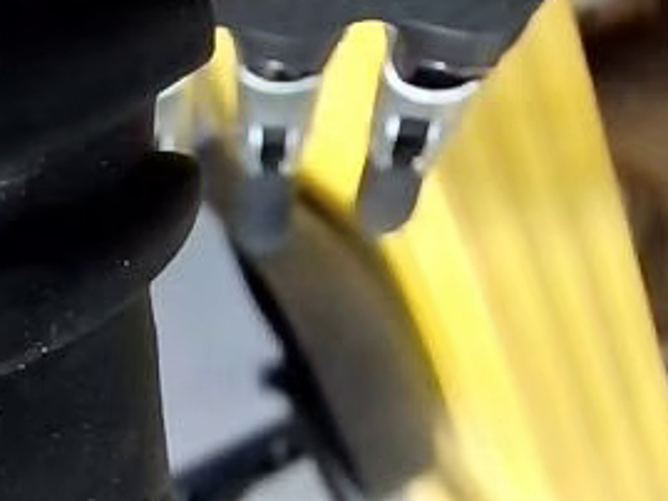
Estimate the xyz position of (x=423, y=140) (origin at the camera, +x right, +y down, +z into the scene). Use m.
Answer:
(0.018, -0.023, 0.168)

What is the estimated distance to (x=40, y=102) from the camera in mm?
54

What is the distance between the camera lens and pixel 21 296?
0.059m

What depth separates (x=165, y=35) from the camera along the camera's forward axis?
0.206 ft

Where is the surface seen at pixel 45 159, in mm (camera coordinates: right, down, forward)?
(-23, -8, 58)

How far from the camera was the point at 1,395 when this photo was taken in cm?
6.5

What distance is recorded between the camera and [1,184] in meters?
0.056

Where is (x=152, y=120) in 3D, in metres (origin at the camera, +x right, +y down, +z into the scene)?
(-0.017, -0.012, 0.070)

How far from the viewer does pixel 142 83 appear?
62 millimetres

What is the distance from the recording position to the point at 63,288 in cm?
6.1

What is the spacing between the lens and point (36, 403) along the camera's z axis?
0.068 meters

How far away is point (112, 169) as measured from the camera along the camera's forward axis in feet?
0.222
